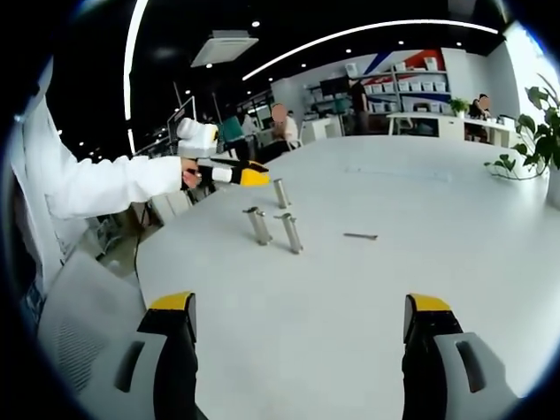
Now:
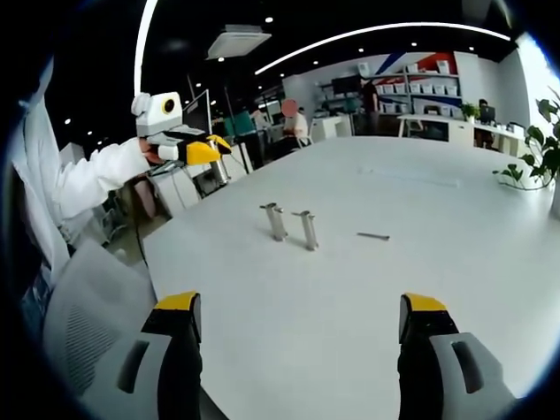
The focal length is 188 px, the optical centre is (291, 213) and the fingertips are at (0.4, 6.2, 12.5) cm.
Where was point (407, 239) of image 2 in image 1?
[395, 236]
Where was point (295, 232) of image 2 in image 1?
[279, 236]
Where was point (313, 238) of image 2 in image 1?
[297, 241]
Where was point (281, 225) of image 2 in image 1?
[265, 228]
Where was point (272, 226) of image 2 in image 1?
[256, 231]
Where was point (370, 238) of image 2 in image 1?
[357, 238]
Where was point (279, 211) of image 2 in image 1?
[261, 215]
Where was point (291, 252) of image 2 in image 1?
[276, 256]
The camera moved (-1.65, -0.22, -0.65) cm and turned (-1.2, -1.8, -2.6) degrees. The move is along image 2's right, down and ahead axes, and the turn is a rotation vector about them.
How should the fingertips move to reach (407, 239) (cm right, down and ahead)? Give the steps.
In image 1: (395, 236)
Lens distortion: too large to triangulate
Depth by eye ≈ 24.6 cm
Right of the camera ≈ 17.7 cm
Down from the camera ≈ 3.9 cm
Offset = (right, down, depth) - fingertips = (17.7, 3.9, 24.6) - (0.4, 6.2, 12.5) = (17.3, -2.3, 12.1) cm
Between the fingers? no
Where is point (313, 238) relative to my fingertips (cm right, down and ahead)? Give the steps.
In image 1: (297, 241)
Lens distortion: small
With the camera's turn undone = (297, 241) rotated by (1.2, 1.8, 2.6) degrees = (302, 237)
Parallax in x = 302 - 313 = -11 px
Pixels from centre = 302 - 291 = 11 px
Depth = (focal length * move right - pixels from centre * move ahead) / parallax = (188 * (-1.65) - 11 * (-0.65)) / (-11) = (-310.2 - (-7.15)) / (-11) = -303.05 / (-11) = 27.6 cm
Right of the camera = (x - centre x) * depth / focal length = (313 - 291) * 27.6 / 188 = 3.2 cm
Down from the camera = (y - centre y) * depth / focal length = (238 - 213) * 27.6 / 188 = 3.7 cm
Offset = (right, down, depth) - fingertips = (3.2, 3.7, 27.6) - (0.4, 6.2, 12.5) = (2.8, -2.5, 15.1) cm
Between the fingers? no
